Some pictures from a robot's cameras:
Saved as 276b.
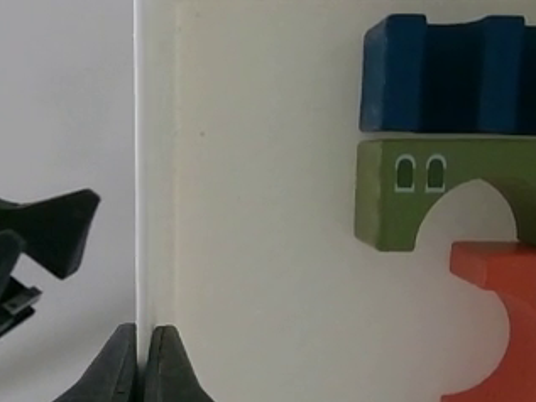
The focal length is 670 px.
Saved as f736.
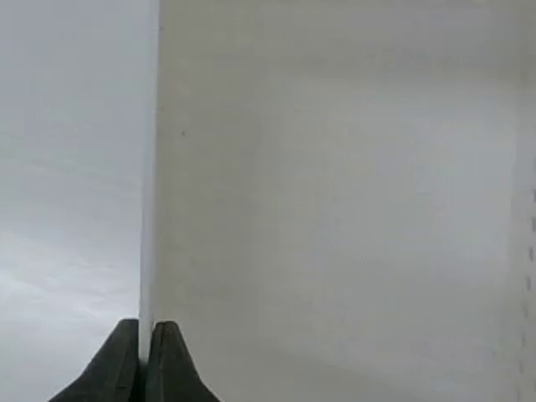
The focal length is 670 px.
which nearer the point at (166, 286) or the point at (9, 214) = the point at (166, 286)
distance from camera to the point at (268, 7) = 0.21 meters
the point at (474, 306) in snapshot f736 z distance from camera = 0.23 meters
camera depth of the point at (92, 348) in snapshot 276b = 0.77 meters
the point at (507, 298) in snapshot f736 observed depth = 0.23 meters
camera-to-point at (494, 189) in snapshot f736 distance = 0.22 meters
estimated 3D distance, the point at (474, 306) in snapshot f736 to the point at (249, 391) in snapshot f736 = 0.08 meters
